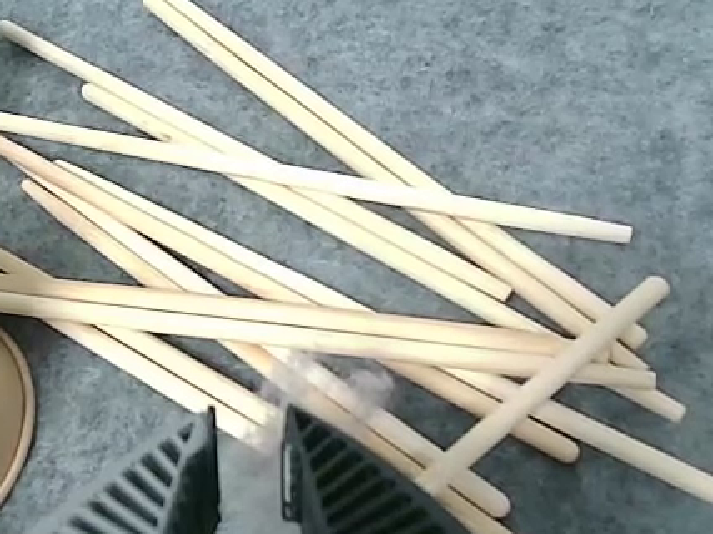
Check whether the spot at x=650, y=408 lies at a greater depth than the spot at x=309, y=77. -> nope
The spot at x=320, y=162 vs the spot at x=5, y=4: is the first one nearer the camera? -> yep
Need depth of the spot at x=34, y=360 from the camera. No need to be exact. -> 8 inches
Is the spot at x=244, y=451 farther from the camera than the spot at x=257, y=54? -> nope
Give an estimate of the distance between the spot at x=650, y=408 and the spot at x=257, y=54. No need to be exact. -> 6 inches
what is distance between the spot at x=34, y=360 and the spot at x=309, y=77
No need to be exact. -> 4 inches
